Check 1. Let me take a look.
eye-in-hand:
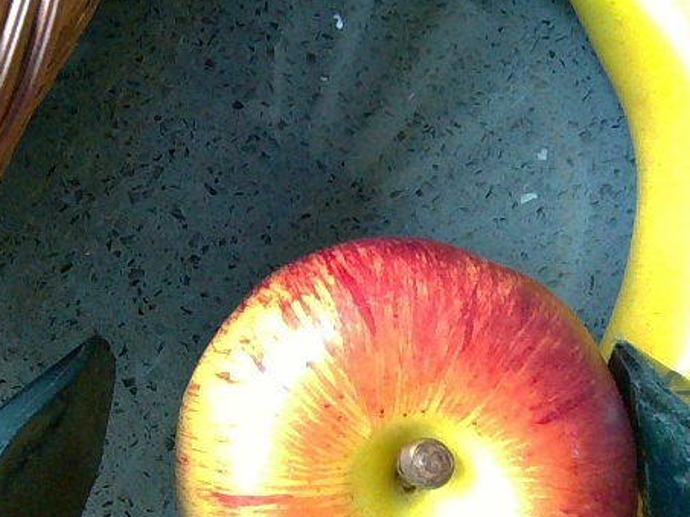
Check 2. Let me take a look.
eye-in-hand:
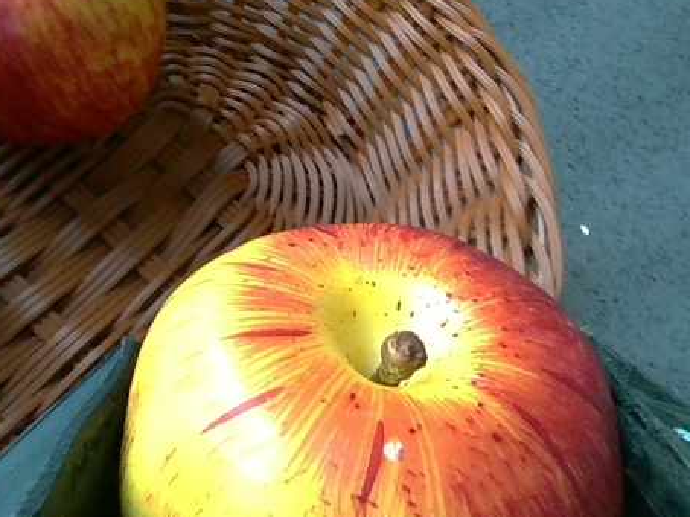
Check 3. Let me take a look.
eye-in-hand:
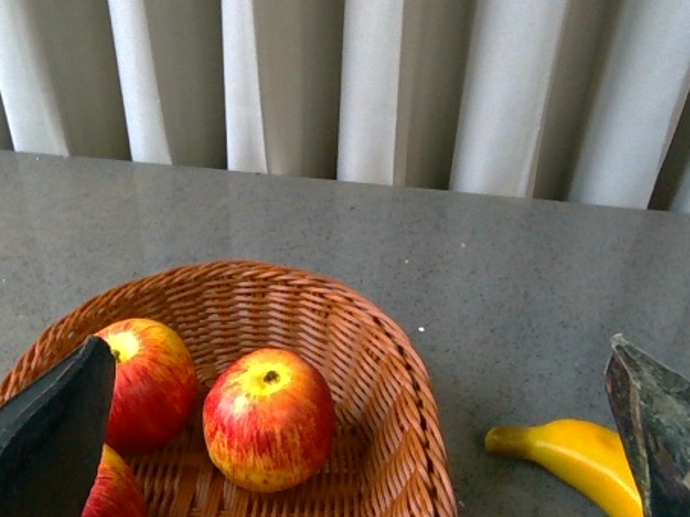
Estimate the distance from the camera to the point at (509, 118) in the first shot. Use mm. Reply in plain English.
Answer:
The point at (509, 118) in the first shot sits about 153 mm away.
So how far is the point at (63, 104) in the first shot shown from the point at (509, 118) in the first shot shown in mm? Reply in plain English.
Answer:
approx 111 mm
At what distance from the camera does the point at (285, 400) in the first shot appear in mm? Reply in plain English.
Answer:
About 78 mm.
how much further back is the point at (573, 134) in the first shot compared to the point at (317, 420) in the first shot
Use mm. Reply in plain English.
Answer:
It's 78 mm farther away.
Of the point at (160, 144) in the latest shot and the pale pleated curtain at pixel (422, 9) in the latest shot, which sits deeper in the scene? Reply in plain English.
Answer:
It would be the point at (160, 144) in the latest shot.
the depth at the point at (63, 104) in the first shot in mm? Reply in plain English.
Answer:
The depth is 143 mm.
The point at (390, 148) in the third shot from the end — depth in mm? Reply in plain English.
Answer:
Estimated at 148 mm.
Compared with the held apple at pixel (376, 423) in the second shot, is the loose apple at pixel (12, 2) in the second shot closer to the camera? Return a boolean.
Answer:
false
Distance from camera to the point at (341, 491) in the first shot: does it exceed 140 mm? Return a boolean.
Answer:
false
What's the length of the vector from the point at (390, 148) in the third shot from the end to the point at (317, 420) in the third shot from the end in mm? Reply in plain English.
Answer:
Around 86 mm, point to point.
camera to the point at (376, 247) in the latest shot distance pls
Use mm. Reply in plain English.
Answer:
The camera is 566 mm from the point at (376, 247) in the latest shot.
